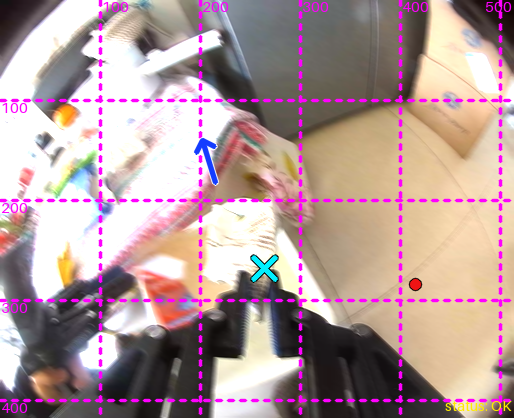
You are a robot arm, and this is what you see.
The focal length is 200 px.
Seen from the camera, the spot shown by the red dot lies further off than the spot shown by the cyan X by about 24.9 cm.
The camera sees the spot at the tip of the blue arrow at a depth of 23.0 cm.
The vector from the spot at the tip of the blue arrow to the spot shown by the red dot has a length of 55.8 cm.
